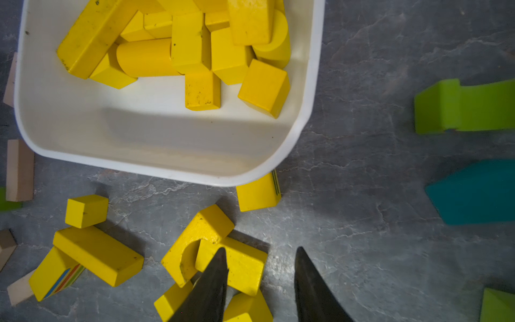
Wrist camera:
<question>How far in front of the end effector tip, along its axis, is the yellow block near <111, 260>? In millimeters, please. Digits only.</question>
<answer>52</answer>
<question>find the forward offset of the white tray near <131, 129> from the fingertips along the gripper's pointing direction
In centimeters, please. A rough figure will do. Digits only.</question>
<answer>13</answer>
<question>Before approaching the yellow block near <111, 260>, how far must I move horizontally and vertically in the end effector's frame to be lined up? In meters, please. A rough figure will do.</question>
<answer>0.14 to the left / 0.08 down</answer>
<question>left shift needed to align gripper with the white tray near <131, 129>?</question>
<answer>Yep</answer>
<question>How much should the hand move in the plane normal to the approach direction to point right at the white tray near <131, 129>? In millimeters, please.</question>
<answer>142 to the left / 24 up</answer>
